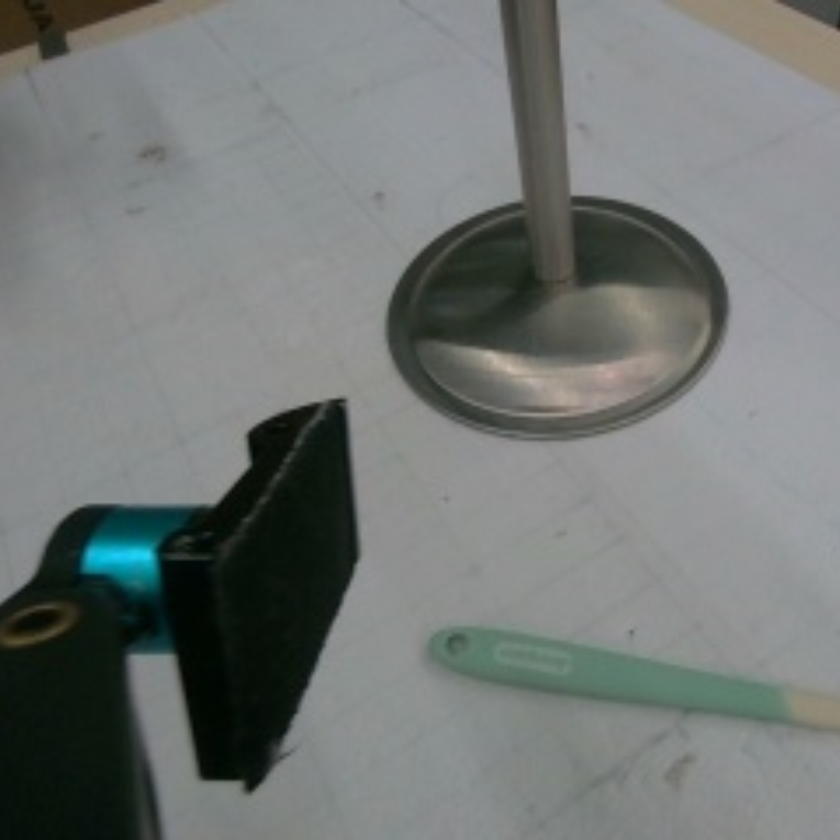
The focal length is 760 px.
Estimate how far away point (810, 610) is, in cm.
23.9
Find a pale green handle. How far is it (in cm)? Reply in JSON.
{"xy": [505, 656], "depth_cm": 23.3}
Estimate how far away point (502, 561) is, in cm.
26.1
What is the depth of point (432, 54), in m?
0.488
